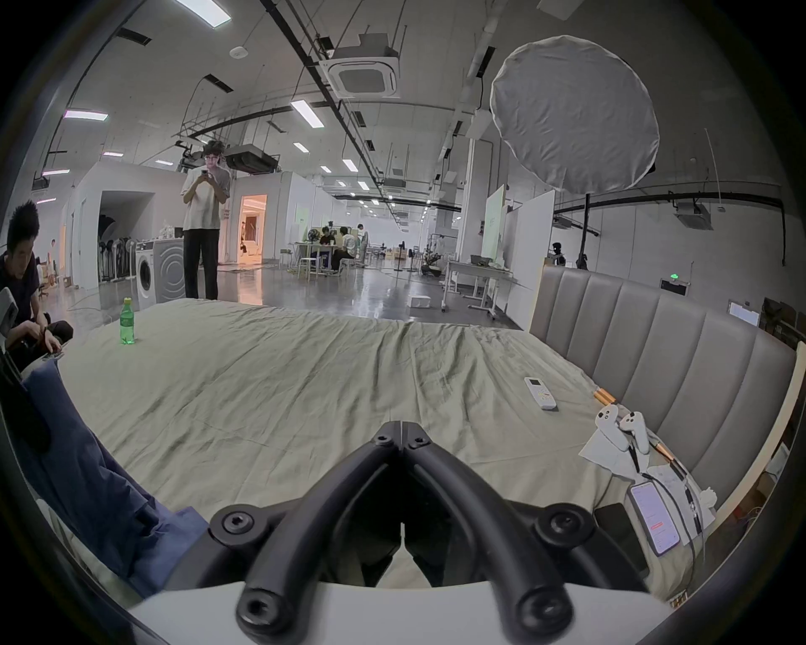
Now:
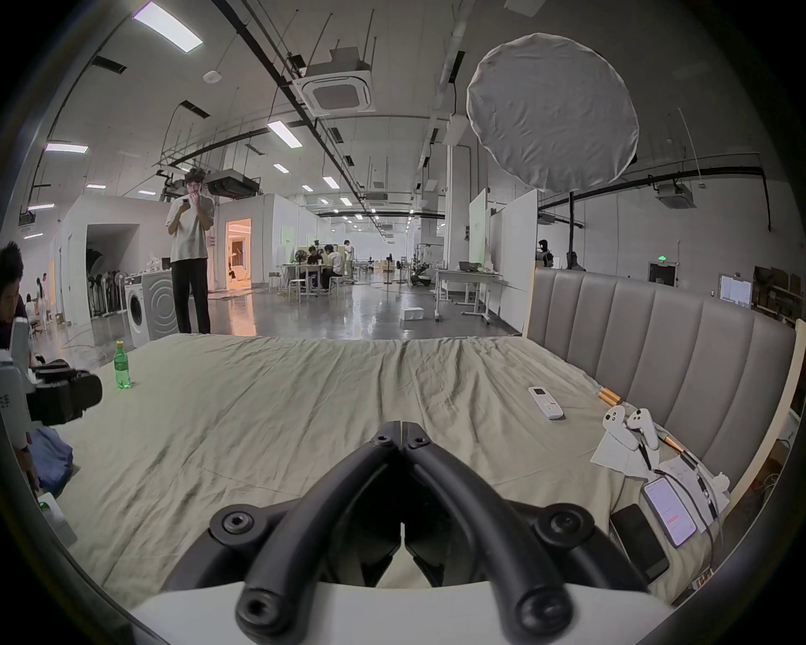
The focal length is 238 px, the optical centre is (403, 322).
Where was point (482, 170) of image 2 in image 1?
[503, 167]
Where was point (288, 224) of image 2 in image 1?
[304, 203]
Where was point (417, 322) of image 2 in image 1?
[423, 310]
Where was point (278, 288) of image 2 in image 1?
[288, 265]
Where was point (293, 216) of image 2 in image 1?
[309, 195]
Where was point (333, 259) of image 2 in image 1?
[347, 241]
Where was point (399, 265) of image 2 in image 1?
[411, 253]
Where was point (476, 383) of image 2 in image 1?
[473, 367]
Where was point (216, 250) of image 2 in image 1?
[230, 224]
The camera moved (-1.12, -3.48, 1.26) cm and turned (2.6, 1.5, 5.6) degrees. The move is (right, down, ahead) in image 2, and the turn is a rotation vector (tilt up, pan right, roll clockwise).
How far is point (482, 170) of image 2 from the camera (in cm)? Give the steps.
In image 1: (503, 167)
Lens distortion: too large to triangulate
Depth ≈ 524.4 cm
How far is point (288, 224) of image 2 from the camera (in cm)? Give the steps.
In image 1: (304, 203)
Lens distortion: too large to triangulate
Depth ≈ 669.5 cm
